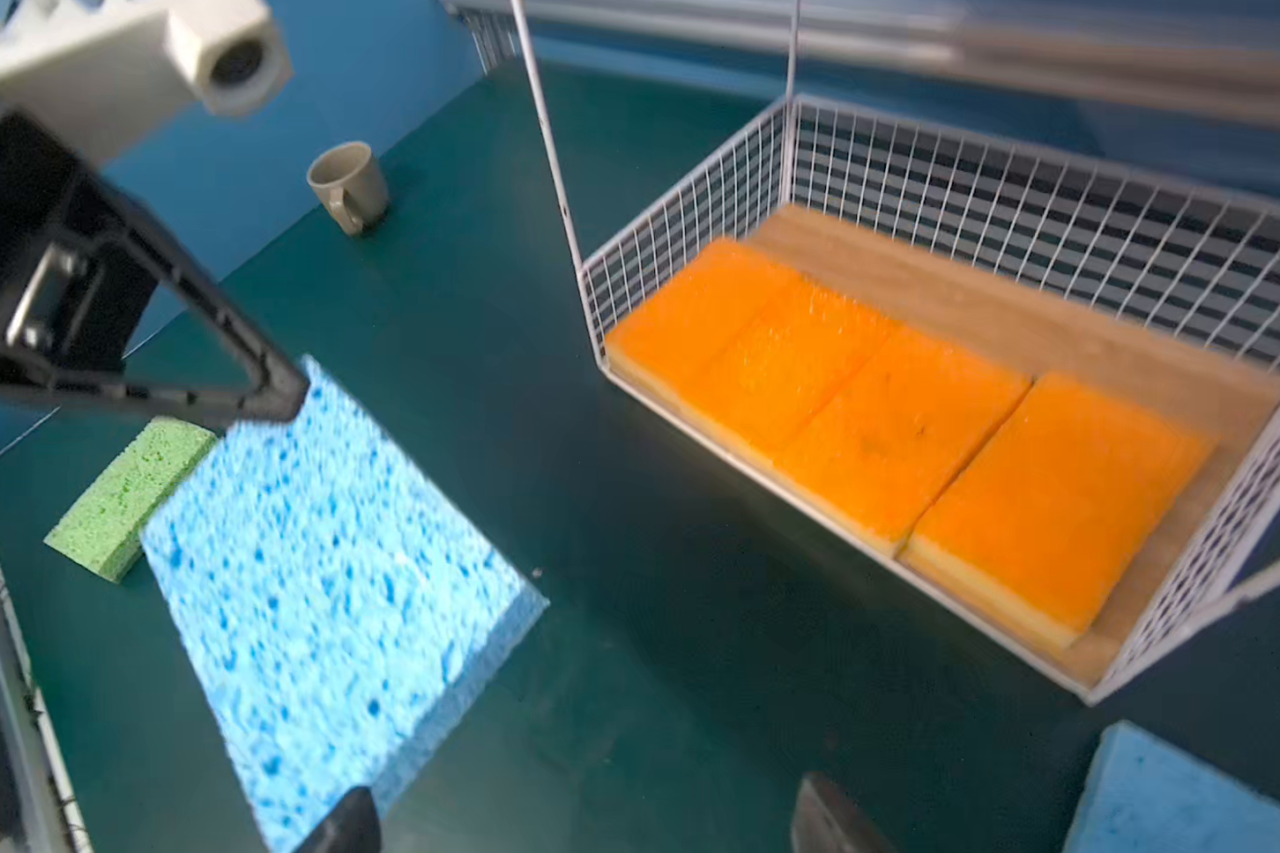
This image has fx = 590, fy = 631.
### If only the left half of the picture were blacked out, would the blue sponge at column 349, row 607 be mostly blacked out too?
yes

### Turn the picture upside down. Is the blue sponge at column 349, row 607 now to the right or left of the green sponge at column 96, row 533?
left

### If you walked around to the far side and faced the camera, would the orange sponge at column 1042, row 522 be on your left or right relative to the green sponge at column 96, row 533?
left

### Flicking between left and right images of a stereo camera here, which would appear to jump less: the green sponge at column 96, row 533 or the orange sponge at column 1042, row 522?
the green sponge

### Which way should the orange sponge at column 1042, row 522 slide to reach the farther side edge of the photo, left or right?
left

